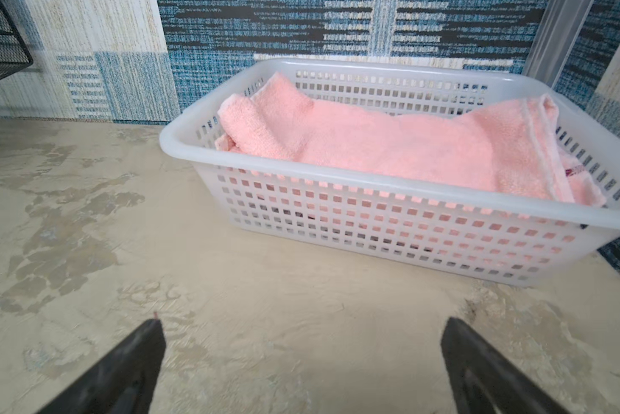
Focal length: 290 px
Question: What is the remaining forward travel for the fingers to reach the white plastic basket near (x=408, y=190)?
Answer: 8.9 cm

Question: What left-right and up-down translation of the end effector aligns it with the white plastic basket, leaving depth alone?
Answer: right 6.5 cm; up 0.2 cm

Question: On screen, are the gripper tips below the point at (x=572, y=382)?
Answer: no

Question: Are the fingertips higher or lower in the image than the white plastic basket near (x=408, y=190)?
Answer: lower

